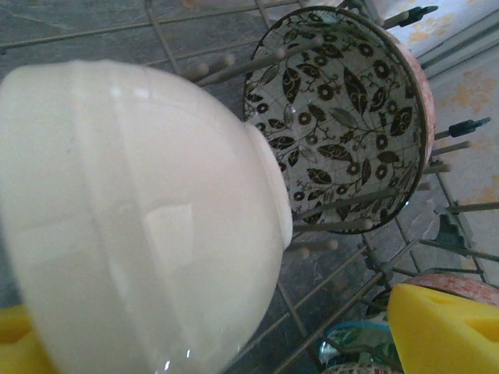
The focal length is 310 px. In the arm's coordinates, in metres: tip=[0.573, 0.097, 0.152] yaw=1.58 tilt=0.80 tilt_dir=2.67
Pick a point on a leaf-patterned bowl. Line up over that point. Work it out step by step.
Leaf-patterned bowl: at (343, 117)
Going straight down, the gripper lands at: (253, 299)
Offset right in the image ~ 0.089 m
Offset up in the image ~ 0.101 m
Image right, in the arm's axes = (cos(yaw), sin(yaw)) = (cos(1.58), sin(1.58)) = (-0.009, 1.000)
Image up, in the arm's axes = (-sin(yaw), cos(yaw)) = (-1.000, -0.009)
Move = offset right * image right + offset up * image up = 0.089 * (-0.009, 1.000) + 0.101 * (-1.000, -0.009) = (-0.102, 0.088) m
New position = tip + move = (0.573, 0.097) + (-0.102, 0.088) = (0.471, 0.185) m
Length of the move = sqrt((-0.102)**2 + 0.088**2) = 0.135 m
Lined up to begin with (within 0.02 m)? 0.135 >= 0.02, so no
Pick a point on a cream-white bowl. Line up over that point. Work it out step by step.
Cream-white bowl: at (140, 202)
Going straight down, the gripper lands at: (253, 299)
Offset right in the image ~ -0.038 m
Offset up in the image ~ 0.022 m
Image right, in the arm's axes = (cos(yaw), sin(yaw)) = (cos(1.58), sin(1.58)) = (-0.009, 1.000)
Image up, in the arm's axes = (-sin(yaw), cos(yaw)) = (-1.000, -0.009)
Move = offset right * image right + offset up * image up = -0.038 * (-0.009, 1.000) + 0.022 * (-1.000, -0.009) = (-0.022, -0.038) m
New position = tip + move = (0.573, 0.097) + (-0.022, -0.038) = (0.551, 0.059) m
Length of the move = sqrt((-0.022)**2 + (-0.038)**2) = 0.044 m
Lined up to begin with (within 0.02 m)? 0.044 >= 0.02, so no
